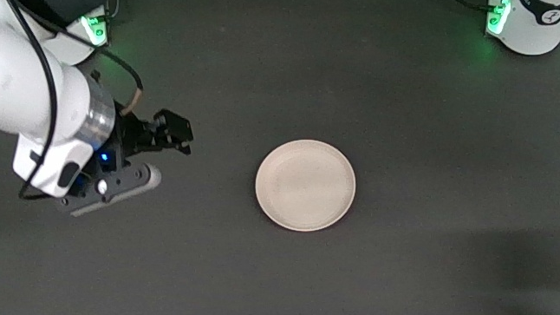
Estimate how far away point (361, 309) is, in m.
1.052
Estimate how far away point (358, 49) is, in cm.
124.1
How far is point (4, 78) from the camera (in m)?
0.461
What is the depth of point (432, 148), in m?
1.157
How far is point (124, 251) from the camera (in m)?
1.109
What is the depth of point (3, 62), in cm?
45.7
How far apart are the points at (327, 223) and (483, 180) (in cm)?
32.6
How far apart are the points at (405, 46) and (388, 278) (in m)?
0.528
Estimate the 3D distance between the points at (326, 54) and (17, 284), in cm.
79.4
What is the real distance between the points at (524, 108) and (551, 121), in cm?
6.0
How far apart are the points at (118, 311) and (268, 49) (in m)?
0.642
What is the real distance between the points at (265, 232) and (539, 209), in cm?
53.5
